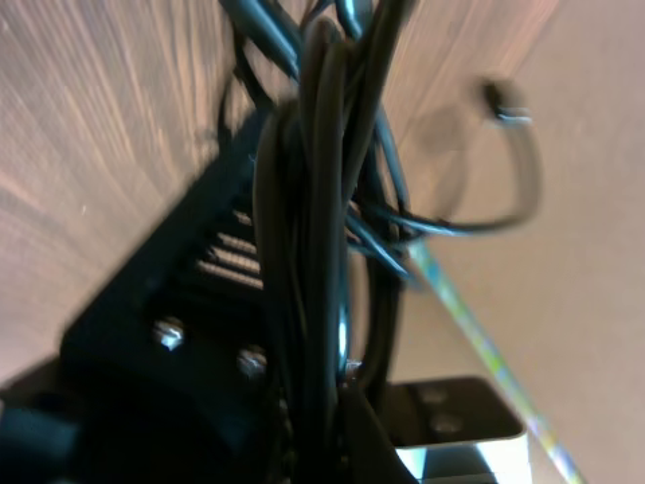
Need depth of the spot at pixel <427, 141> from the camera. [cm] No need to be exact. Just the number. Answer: 59
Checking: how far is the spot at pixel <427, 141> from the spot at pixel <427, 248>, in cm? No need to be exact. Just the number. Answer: 40
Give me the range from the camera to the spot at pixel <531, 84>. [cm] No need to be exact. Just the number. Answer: 55
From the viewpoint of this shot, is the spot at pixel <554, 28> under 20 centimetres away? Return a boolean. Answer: false
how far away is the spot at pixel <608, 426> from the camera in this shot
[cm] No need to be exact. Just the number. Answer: 70
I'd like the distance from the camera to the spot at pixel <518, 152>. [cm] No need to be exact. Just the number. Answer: 61
